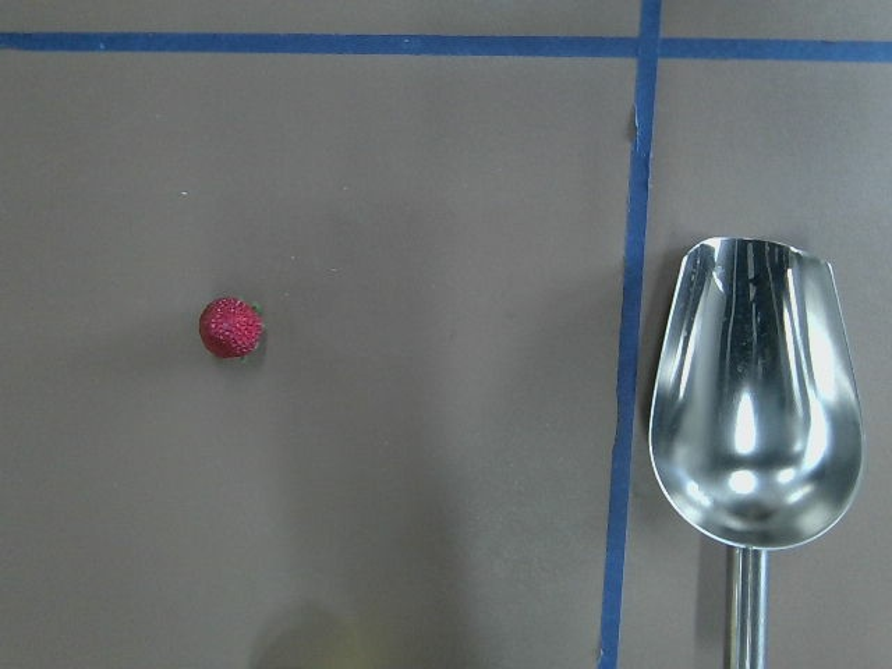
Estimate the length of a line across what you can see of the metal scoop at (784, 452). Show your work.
Actual size: about 10.2 cm
Edges: (650, 452), (863, 452)
Apparent size = 863 - 650 = 213 px
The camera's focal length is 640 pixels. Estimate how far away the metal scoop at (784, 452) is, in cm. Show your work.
Depth = focal length * actual size / apparent size = 640 * 10.2 / 213 = 30.6 cm
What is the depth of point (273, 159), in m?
0.343
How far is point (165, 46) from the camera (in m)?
0.342
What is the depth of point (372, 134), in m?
0.338
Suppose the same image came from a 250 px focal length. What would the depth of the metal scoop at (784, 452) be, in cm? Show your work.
Depth = focal length * actual size / apparent size = 250 * 10.2 / 213 = 12.0 cm
